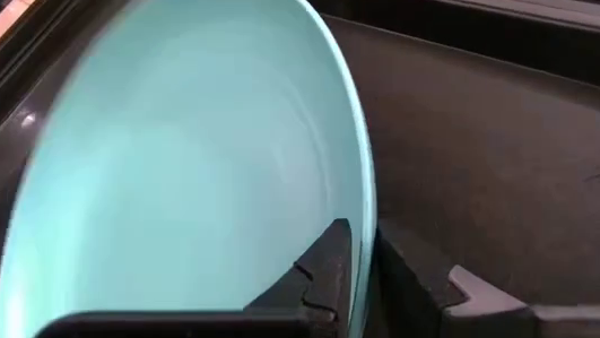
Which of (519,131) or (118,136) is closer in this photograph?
(519,131)

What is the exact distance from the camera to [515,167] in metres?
0.16

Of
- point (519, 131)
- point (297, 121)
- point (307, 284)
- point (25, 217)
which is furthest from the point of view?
point (25, 217)

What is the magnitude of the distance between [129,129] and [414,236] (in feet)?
0.56

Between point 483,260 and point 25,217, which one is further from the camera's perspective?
point 25,217

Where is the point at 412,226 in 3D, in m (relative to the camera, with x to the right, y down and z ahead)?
(0.054, 0.028, 0.172)

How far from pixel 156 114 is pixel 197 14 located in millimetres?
57

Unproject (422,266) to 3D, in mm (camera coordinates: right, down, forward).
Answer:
(25, 20, 72)

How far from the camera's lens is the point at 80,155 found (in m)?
0.21

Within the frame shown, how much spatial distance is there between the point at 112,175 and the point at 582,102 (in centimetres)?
23.9

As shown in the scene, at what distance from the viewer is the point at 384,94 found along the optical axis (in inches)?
8.13

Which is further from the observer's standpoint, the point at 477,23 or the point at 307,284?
the point at 477,23

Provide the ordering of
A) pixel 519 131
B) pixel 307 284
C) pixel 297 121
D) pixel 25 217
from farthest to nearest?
pixel 25 217 > pixel 519 131 > pixel 297 121 > pixel 307 284

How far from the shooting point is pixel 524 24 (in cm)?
16.9

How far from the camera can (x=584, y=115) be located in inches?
6.25

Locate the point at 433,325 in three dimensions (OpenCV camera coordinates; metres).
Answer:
(0.023, 0.027, 0.061)

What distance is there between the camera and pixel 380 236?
0.10 m

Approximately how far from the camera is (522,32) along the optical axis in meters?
0.17

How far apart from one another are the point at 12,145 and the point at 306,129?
30.4cm

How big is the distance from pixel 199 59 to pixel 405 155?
0.369ft

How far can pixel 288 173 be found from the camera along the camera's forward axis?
147 mm

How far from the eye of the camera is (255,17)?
15.4 cm

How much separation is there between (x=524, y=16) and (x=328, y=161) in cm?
12.6
